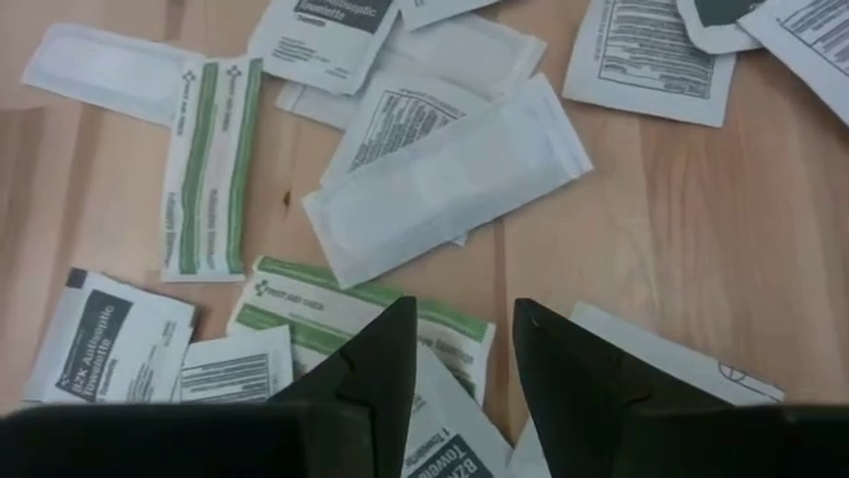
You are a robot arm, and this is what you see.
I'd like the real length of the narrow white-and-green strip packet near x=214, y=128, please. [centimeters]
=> 8.4 centimetres.
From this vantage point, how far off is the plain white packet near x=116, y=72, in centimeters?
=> 17.5 centimetres.
